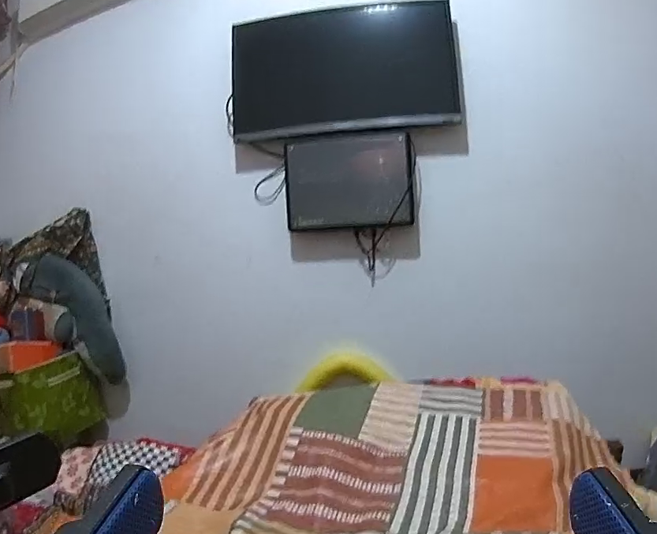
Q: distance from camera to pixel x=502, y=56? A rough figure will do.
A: 142 cm
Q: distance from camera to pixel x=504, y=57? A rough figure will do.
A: 142 cm
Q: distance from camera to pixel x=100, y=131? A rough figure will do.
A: 172 cm
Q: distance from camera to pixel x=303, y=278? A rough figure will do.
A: 159 cm
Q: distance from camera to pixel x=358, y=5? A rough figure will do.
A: 144 cm
